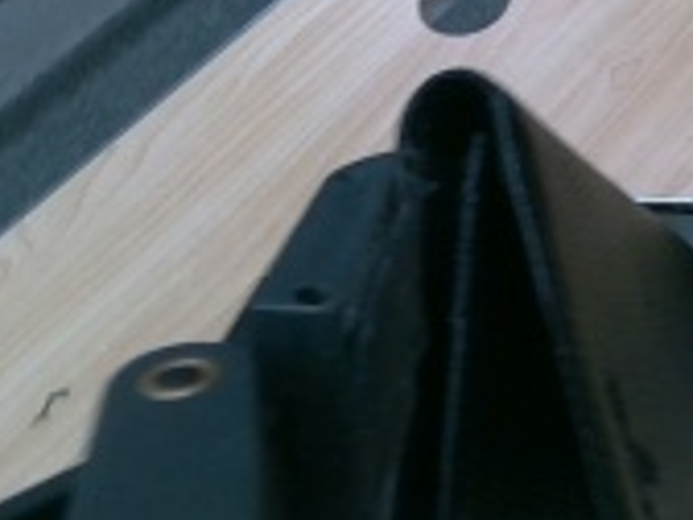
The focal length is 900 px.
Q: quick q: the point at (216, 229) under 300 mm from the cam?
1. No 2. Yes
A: 1.
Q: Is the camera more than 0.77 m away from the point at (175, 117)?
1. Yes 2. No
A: 2.
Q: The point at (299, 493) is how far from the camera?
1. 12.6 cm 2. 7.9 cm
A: 2.
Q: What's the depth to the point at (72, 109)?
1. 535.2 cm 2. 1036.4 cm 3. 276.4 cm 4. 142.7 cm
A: 4.
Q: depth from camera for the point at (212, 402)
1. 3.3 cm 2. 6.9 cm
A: 2.
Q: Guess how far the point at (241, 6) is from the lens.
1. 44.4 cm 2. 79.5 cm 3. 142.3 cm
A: 3.
